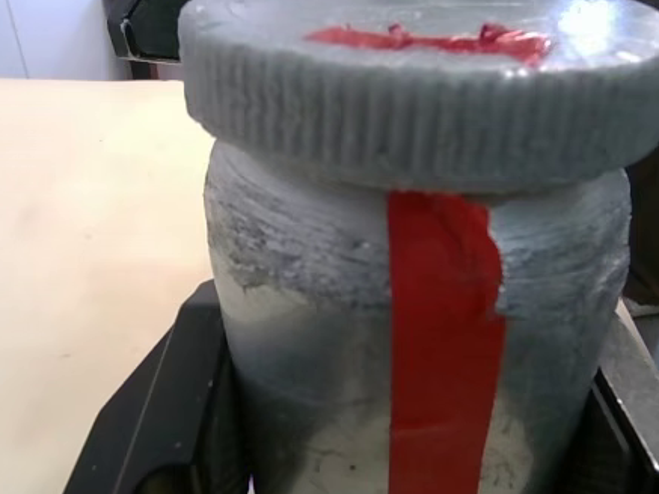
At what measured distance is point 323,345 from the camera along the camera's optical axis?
0.189 ft

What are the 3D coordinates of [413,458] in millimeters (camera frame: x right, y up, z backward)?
(9, -22, -61)

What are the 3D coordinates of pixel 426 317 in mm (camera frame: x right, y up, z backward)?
(9, -6, -55)

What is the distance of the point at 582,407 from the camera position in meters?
0.066

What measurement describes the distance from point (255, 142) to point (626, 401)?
47 mm

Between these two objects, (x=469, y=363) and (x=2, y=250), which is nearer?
(x=469, y=363)

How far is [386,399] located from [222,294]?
21 millimetres

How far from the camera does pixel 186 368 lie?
66 mm

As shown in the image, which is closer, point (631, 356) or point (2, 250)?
point (631, 356)

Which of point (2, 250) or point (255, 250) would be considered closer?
point (255, 250)

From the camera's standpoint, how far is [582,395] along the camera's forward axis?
0.063 meters

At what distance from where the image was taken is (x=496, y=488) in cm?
6.5

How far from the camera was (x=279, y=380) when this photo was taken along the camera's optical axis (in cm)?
6.2

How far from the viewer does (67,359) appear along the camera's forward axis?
11.74 inches

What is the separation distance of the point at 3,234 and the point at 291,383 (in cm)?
41.4

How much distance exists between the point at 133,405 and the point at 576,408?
0.155 ft

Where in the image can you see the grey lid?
(432, 56)

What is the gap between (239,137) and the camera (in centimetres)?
5.5

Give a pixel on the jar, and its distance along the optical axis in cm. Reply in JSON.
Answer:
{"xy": [419, 356], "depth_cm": 5.6}
